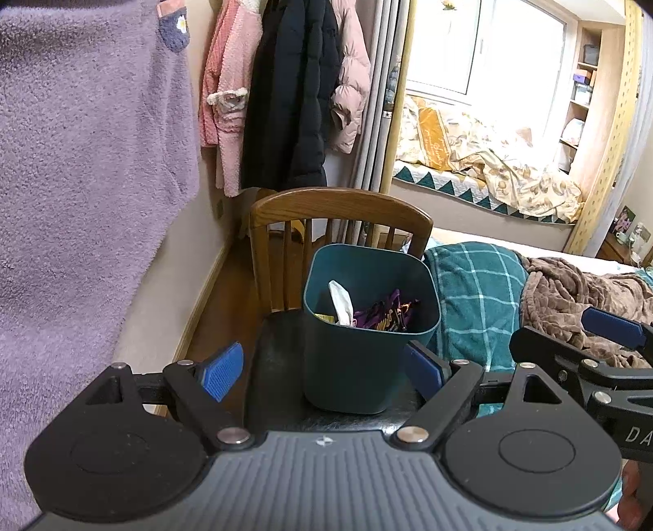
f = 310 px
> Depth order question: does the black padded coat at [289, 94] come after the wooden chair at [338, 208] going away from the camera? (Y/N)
Y
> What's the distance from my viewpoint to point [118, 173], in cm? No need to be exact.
Roughly 45 centimetres from the viewpoint.
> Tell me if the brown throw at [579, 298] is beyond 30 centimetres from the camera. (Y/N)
Y
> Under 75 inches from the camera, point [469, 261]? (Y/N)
Y
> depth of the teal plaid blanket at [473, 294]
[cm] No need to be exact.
Roughly 70 centimetres.
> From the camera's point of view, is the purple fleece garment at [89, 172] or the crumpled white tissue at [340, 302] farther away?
The crumpled white tissue is the more distant one.
